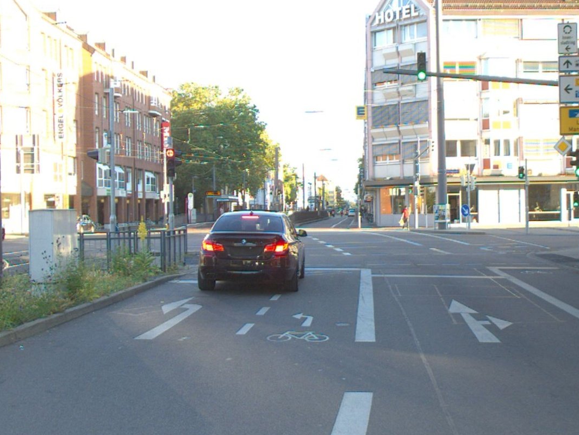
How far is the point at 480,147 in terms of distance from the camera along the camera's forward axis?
69323 mm

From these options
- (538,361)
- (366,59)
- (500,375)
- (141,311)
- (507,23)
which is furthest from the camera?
(366,59)

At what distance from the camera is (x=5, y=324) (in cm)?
1076

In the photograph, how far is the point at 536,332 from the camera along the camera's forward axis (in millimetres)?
11386

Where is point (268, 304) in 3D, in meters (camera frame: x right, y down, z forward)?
(-0.35, 1.38, 14.89)

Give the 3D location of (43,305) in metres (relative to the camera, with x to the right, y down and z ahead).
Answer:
(-3.28, 1.11, 12.10)

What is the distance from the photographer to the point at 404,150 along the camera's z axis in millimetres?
71005

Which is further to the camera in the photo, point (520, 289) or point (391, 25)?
point (391, 25)

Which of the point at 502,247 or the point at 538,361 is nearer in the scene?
the point at 538,361

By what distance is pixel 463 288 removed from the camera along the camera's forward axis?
17.6 m

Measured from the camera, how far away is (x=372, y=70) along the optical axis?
73372mm

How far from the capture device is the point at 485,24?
6875 centimetres

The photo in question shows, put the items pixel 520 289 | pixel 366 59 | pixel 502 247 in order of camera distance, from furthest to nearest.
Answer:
pixel 366 59 > pixel 502 247 > pixel 520 289

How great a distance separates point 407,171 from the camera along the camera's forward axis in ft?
233

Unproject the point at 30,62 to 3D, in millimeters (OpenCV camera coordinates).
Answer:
(-20934, -11975, 73284)

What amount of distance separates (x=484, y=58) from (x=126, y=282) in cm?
5651

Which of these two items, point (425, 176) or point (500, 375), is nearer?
point (500, 375)

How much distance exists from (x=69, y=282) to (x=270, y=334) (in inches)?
170

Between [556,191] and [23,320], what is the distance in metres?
68.6

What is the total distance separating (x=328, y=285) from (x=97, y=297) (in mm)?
5157

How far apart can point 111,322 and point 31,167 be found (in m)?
60.4

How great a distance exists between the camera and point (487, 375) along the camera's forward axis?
8528 millimetres

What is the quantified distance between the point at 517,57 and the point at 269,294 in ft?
189
